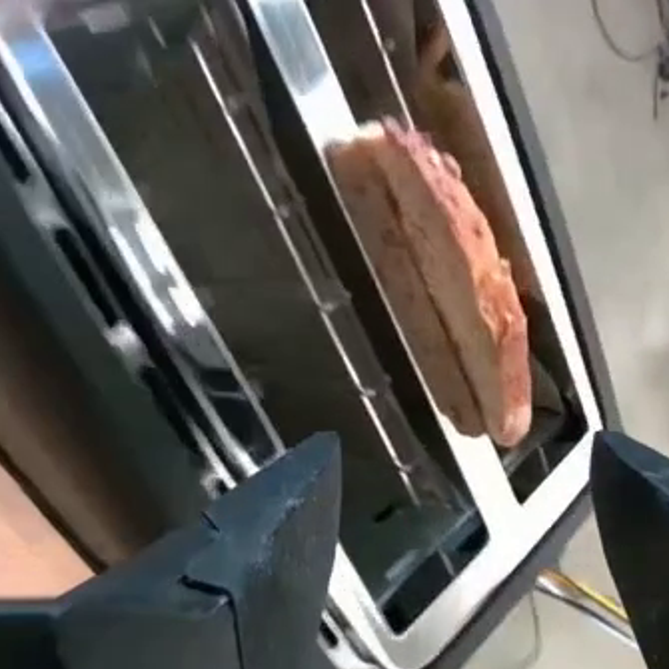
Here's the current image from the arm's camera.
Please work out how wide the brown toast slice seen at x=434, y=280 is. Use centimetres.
2.6 centimetres
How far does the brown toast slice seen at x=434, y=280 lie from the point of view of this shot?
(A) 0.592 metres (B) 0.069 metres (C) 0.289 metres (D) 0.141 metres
D
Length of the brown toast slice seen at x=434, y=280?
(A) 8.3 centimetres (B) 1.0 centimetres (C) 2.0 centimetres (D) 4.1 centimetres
A
